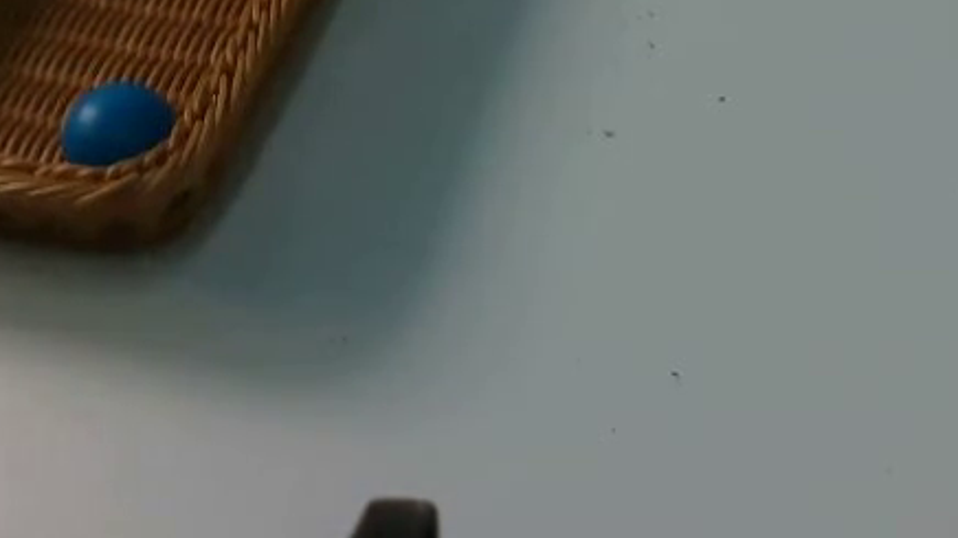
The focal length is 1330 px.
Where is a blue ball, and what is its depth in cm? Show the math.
Pixel: (119, 121)
Edges: (63, 140), (167, 103)
Apparent size = √((167 - 63)² + (140 - 103)²) = 110 px
Real size ≈ 3.9 cm
Distance from the camera = focal length · real size / apparent size = 1330 · 3.9 / 110 = 47.2 cm
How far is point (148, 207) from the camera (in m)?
0.46
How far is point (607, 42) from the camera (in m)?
0.56
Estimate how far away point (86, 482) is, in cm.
42.7
